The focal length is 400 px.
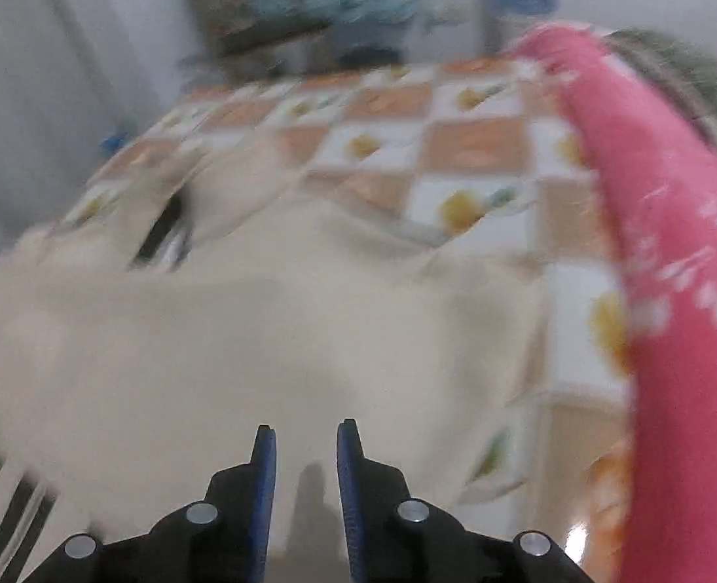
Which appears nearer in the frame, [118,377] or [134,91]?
[118,377]

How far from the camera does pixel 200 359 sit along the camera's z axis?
8.07 inches

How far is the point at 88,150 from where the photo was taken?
1.309 meters

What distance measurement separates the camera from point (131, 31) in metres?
1.248

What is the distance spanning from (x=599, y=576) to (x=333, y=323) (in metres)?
0.170

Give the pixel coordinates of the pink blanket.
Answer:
(700, 312)

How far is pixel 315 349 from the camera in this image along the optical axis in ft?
0.614

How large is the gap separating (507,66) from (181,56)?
1778 mm

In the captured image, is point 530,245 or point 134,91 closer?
point 530,245

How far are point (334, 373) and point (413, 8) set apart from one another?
6.291 ft

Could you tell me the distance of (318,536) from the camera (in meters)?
0.136

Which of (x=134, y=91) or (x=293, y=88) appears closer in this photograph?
(x=293, y=88)

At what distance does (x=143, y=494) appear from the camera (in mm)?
149

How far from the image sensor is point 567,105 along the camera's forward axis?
35.4cm

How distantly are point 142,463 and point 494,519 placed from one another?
163 mm

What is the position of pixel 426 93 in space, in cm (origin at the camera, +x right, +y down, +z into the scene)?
(8.2, -22.3, 41.2)

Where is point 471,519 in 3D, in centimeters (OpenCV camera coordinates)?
(4.9, 8.9, 13.9)

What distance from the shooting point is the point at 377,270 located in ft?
0.779
